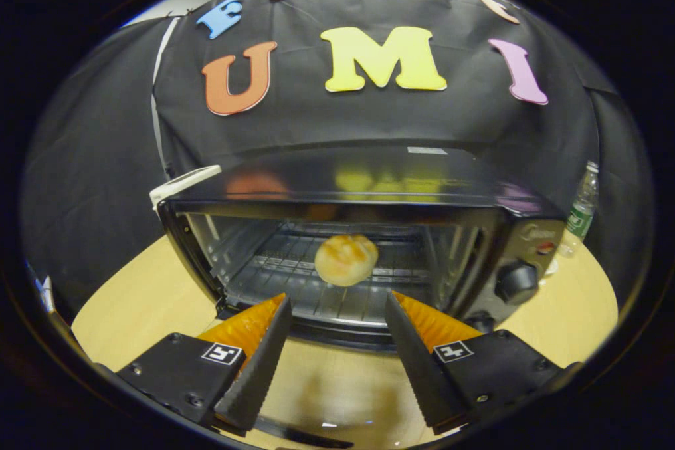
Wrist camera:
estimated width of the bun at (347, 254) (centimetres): 7.2
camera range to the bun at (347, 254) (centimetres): 23.1
